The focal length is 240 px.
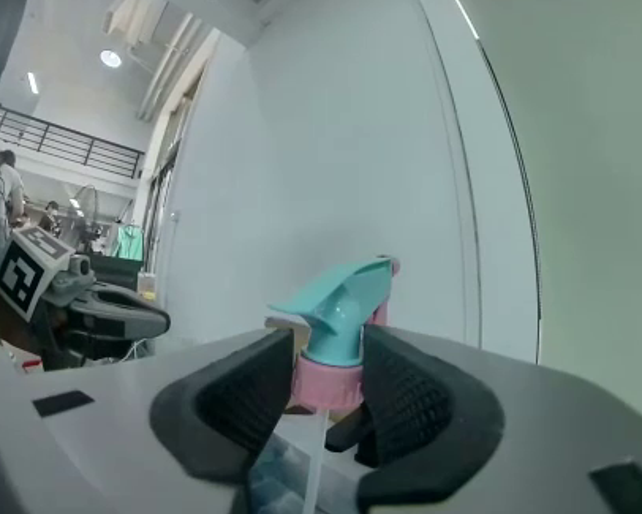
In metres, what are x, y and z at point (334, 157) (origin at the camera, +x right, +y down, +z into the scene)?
(0.040, -0.297, 0.673)

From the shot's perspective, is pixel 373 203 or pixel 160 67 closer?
pixel 373 203

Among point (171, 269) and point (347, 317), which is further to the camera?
point (171, 269)

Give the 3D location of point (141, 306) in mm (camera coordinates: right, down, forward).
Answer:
(-203, 63, 242)

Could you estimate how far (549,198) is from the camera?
1.081ft

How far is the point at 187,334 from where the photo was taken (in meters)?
1.35

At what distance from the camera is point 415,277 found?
493 mm

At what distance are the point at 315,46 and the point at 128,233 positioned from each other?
4677mm

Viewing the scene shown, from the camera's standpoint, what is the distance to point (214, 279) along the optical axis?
1.14 metres

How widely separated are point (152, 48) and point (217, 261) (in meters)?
5.31

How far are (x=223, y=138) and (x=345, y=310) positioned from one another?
4.996ft

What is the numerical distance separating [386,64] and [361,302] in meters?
0.76

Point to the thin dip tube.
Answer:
(310,494)

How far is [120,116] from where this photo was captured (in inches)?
158.42

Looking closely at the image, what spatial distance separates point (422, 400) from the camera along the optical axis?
0.245ft

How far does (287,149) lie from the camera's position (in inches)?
32.99

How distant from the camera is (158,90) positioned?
3966 millimetres

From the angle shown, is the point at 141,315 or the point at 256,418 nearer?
the point at 256,418
